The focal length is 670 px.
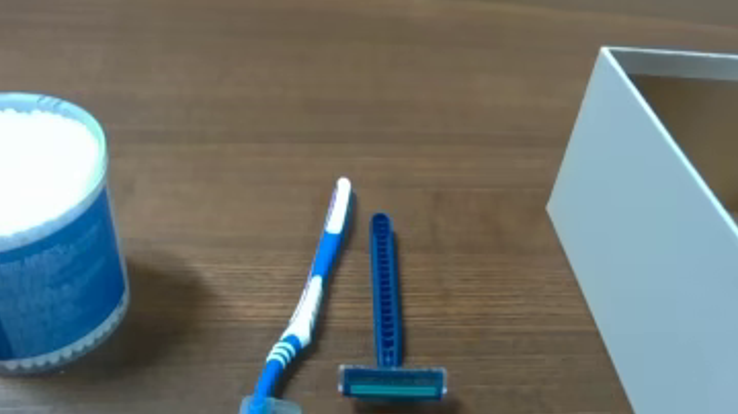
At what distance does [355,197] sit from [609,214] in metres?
0.139

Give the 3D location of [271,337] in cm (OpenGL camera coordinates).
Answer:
(-4.3, -5.8, -29.7)

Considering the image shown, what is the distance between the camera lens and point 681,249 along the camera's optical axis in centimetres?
25.2

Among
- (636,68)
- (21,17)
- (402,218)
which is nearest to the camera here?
(636,68)

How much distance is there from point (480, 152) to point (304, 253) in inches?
5.69

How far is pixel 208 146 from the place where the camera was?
1.323 feet

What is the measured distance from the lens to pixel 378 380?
26.7 centimetres

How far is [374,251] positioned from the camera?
1.097ft

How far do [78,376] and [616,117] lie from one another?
0.263 meters

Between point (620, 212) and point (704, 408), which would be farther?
point (620, 212)

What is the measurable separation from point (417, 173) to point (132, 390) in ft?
0.660

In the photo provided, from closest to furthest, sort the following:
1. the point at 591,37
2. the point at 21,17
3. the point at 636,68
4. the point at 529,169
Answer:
1. the point at 636,68
2. the point at 529,169
3. the point at 21,17
4. the point at 591,37

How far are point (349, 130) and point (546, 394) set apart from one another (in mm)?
214

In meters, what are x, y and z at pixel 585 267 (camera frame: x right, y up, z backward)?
(0.111, -0.031, -0.333)

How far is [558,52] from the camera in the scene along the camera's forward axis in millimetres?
543

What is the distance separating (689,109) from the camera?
0.343m

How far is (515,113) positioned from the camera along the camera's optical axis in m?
0.462

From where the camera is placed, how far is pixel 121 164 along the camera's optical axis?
0.383 metres

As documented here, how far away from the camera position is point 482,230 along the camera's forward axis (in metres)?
0.364

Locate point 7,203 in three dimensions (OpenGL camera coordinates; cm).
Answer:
(-12.4, 0.1, -23.6)

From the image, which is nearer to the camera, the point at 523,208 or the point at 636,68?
the point at 636,68

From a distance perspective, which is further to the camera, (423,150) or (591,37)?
(591,37)

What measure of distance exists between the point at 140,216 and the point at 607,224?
0.234 meters
